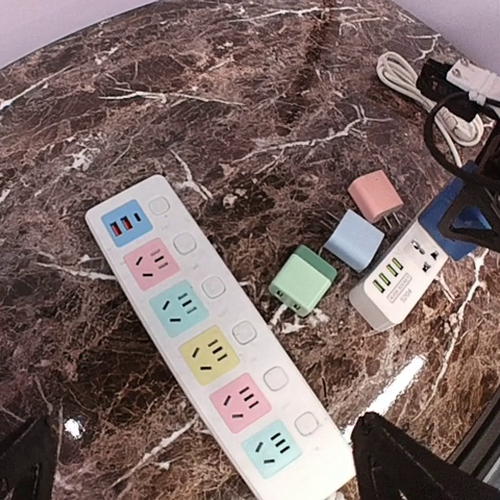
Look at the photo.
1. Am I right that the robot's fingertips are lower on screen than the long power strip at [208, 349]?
Yep
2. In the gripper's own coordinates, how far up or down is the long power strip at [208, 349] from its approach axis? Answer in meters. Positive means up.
-0.081
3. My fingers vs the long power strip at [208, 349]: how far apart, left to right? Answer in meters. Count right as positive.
0.003
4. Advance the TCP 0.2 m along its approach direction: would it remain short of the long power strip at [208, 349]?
Nope
